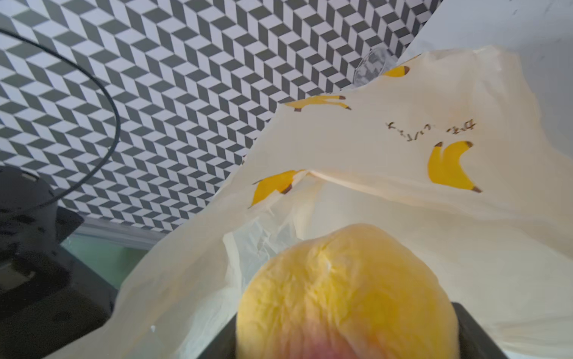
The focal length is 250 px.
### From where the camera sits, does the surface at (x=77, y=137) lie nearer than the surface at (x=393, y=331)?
Nope

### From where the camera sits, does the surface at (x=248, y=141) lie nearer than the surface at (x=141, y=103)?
Nope

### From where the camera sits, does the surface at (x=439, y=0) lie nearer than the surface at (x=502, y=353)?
Nope

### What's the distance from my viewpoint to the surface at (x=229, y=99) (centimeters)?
The surface at (x=229, y=99) sits about 53.7 cm away.

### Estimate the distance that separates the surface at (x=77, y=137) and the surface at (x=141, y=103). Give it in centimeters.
Best guess: 13.4 cm.

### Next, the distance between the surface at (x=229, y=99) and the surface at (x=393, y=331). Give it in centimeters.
About 52.9 cm, straight-line.

